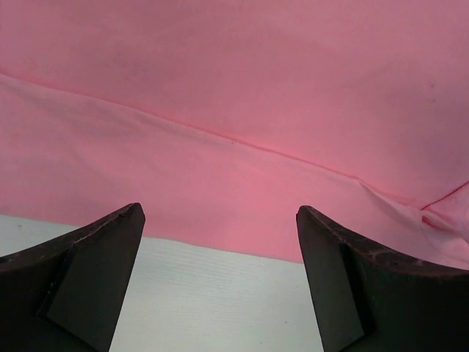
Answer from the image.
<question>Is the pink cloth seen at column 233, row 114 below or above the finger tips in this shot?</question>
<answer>above</answer>
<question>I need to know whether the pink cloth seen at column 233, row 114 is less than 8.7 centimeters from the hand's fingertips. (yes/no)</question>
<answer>no</answer>
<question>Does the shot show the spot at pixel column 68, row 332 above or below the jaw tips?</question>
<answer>below</answer>
